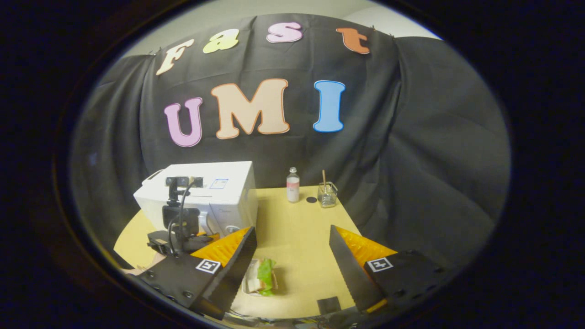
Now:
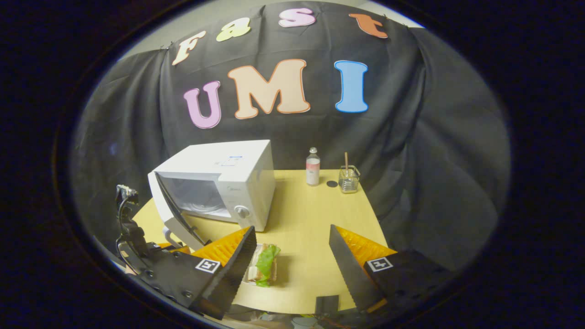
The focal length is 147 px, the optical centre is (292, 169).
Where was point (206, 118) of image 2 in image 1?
[187, 136]
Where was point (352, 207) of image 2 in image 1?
[332, 220]
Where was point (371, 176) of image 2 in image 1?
[347, 190]
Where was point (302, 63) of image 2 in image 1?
[284, 83]
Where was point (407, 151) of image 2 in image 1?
[381, 164]
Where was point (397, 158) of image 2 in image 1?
[371, 171]
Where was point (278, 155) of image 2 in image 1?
[259, 174]
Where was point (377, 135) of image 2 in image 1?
[352, 151]
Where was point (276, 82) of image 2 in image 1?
[258, 103]
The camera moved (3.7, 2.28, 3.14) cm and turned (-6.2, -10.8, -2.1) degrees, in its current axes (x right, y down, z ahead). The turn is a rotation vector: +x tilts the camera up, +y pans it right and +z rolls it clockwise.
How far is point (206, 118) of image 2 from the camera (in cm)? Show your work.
Same point in image 1: (187, 136)
Lens distortion: too large to triangulate
Estimated depth ≈ 65.4 cm
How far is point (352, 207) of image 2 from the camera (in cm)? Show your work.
Same point in image 1: (332, 220)
Lens distortion: too large to triangulate
Estimated depth ≈ 51.2 cm
